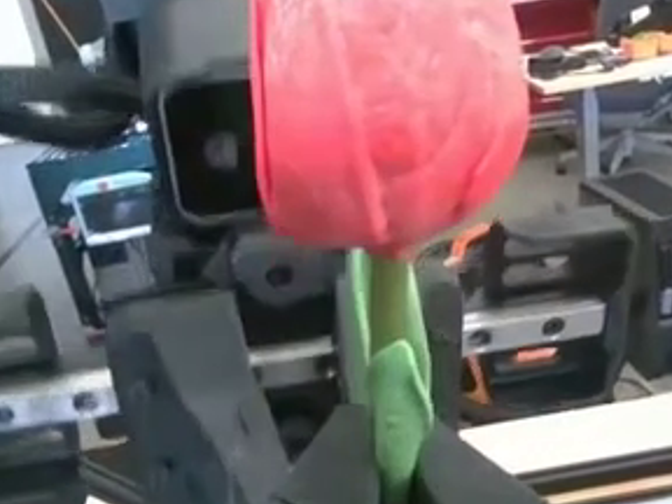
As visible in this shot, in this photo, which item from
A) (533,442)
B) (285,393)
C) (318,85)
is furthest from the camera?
(533,442)

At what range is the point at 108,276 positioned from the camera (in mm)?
2820

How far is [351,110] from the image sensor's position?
0.08 metres

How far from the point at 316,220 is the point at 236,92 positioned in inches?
3.38

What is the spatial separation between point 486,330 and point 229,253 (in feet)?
0.21

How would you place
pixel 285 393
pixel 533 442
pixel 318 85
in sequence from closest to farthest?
pixel 318 85, pixel 285 393, pixel 533 442

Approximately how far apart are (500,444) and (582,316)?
0.68m

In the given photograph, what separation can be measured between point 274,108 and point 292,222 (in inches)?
0.51

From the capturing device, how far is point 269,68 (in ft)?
0.27

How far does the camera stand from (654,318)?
2275 mm

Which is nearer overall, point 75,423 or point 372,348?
point 372,348

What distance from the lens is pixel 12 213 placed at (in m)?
4.39

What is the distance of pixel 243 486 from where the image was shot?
5.68 inches

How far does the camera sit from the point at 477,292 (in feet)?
0.61

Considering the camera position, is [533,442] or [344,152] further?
[533,442]

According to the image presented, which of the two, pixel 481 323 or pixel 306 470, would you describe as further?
pixel 481 323

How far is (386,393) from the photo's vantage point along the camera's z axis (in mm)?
90

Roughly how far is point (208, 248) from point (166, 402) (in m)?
0.04

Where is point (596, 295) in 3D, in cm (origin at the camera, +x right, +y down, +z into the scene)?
(6.7, 1.1, 19.7)

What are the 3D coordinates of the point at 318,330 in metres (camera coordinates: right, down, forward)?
(-0.004, 0.019, 0.178)

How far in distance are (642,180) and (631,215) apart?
0.30 metres

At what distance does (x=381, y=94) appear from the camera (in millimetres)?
80

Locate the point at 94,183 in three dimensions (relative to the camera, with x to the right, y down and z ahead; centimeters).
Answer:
(-82.6, -23.2, 256.9)
